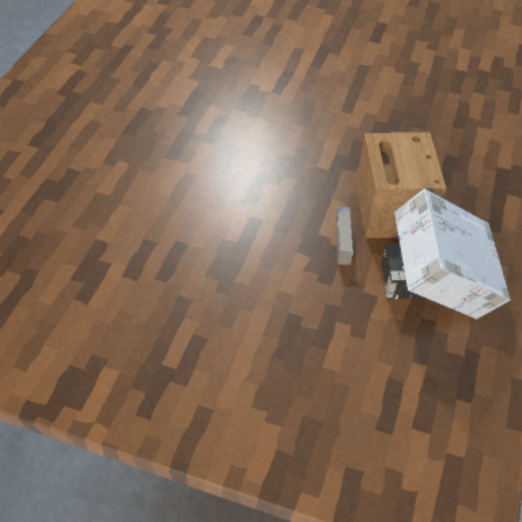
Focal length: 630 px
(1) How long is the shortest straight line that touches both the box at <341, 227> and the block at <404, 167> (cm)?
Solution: Approx. 1.7 cm
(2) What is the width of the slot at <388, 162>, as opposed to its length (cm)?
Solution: Approx. 1.3 cm
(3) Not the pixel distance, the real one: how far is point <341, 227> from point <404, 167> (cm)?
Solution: Approx. 8.9 cm
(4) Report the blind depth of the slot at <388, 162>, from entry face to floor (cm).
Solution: Approx. 1.7 cm
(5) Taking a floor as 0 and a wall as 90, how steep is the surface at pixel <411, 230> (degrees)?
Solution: Approx. 56 deg
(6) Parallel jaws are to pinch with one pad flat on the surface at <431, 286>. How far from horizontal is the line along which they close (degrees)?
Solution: Approx. 0 deg
